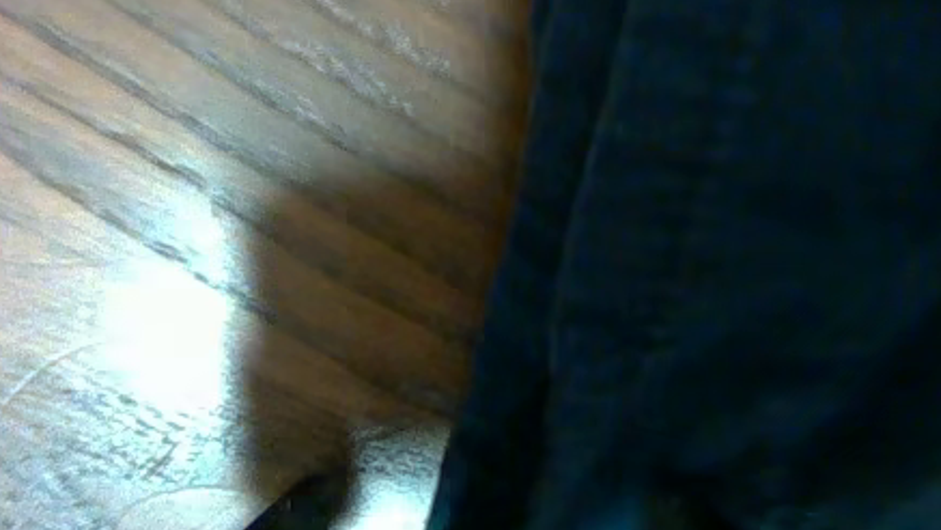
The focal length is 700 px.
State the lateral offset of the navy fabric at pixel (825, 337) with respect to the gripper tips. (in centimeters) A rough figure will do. Around 5 cm to the right.
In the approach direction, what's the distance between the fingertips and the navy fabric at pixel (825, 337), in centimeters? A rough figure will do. I'd say 1 cm.
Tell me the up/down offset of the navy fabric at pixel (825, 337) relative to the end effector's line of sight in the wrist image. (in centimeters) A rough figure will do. Estimate: 2 cm up.
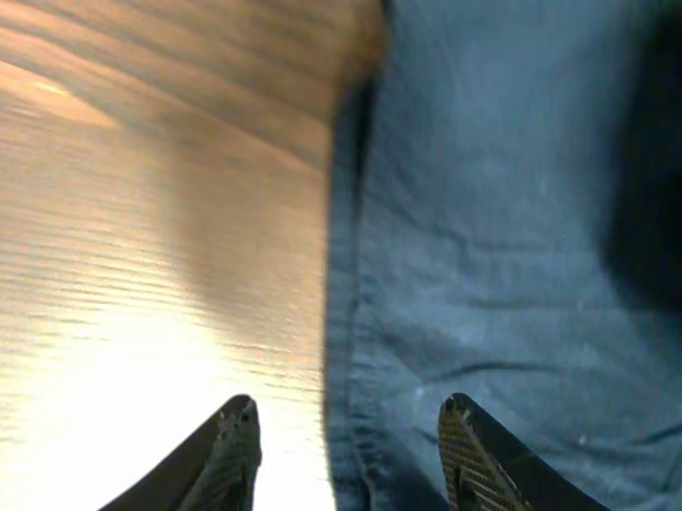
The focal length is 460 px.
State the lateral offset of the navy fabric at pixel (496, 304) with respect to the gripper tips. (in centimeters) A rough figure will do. Around 7 cm to the right.
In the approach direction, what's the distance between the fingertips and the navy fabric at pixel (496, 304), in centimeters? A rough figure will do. I'd say 12 cm.
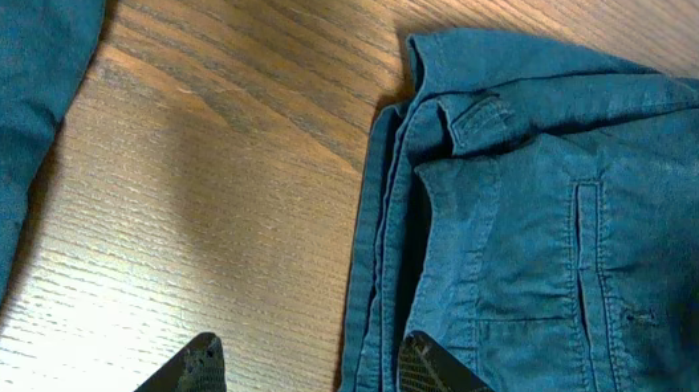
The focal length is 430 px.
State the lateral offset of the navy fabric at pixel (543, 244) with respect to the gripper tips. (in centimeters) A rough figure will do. Around 13 cm to the right.
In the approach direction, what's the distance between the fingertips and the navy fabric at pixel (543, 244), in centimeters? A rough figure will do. I'd say 13 cm.
